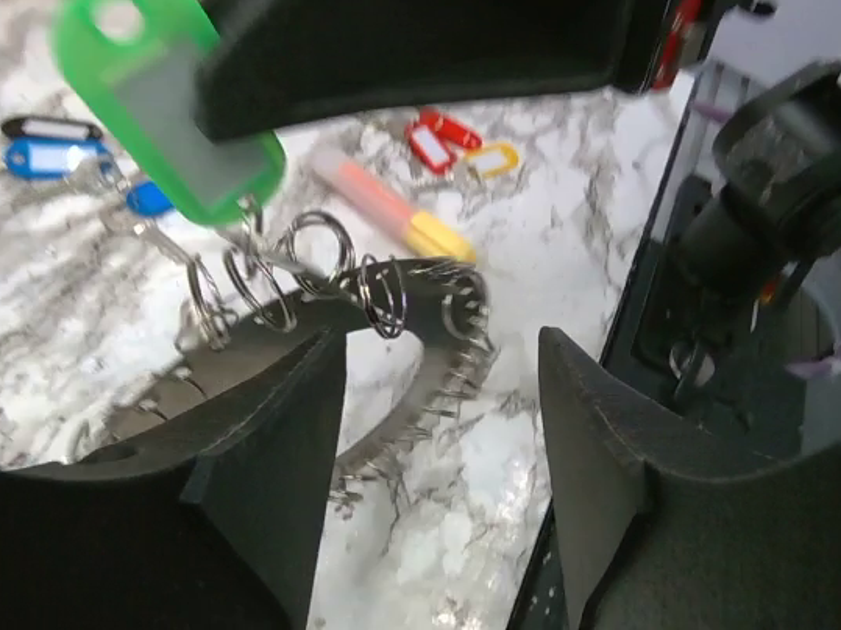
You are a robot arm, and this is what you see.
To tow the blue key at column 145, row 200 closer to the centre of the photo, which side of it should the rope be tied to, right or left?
Right.
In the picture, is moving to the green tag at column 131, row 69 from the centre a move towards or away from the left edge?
Towards.
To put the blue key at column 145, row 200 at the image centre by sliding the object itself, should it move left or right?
Right.
